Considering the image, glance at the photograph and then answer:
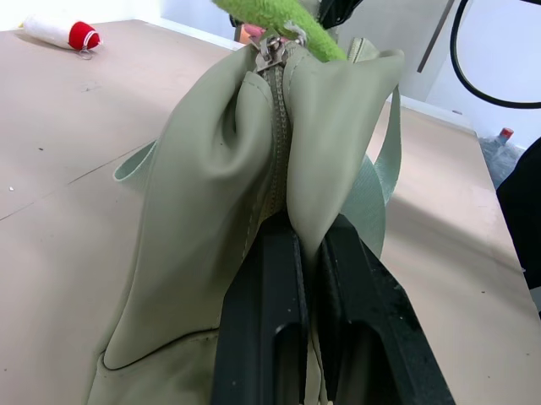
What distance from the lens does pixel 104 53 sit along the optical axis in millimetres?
540

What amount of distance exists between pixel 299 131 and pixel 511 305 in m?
0.286

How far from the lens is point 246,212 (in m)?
0.089

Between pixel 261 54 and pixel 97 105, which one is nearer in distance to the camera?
pixel 261 54

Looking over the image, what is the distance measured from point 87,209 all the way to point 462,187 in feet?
1.403

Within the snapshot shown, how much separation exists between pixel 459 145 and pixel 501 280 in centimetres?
34.7

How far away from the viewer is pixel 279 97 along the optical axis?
0.294 feet

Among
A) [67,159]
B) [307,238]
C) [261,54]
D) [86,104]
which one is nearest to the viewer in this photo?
[307,238]

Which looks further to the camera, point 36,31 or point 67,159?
point 36,31

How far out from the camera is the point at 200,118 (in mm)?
84

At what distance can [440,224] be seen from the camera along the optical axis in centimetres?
34.3

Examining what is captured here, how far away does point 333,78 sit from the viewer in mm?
89

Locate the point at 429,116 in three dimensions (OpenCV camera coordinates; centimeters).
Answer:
(31.7, -17.3, 68.0)

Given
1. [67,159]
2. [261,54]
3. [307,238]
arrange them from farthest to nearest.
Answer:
[67,159] > [261,54] > [307,238]

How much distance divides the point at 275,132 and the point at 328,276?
4.1 centimetres

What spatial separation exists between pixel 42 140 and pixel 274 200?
0.317m

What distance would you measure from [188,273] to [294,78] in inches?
2.31

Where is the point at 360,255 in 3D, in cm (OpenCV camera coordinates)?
(1.7, 1.1, 6.5)

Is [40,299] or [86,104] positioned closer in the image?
[40,299]

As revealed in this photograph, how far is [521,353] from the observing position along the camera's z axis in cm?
23.1

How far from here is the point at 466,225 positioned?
353 mm

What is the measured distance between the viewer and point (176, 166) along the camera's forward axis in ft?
0.263

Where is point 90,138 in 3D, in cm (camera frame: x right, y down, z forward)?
(-18.3, -6.2, 32.8)
